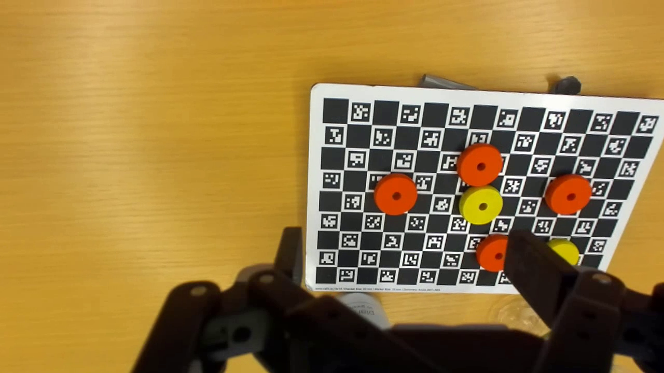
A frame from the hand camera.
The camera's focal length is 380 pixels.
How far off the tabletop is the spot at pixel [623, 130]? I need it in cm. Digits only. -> 1.9
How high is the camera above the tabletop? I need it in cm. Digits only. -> 32.2
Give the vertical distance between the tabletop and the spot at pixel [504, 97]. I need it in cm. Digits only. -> 2.1
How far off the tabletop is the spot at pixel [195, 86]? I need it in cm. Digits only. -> 0.0
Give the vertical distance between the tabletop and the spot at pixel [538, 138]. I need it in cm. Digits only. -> 1.9
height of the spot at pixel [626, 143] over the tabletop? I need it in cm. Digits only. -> 1.9
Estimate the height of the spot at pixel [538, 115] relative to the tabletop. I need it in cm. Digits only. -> 2.0
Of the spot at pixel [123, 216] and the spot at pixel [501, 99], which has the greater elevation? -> spot at pixel [501, 99]
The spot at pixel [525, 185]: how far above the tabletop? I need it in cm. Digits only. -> 1.5
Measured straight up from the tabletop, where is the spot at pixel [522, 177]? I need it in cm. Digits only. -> 1.6
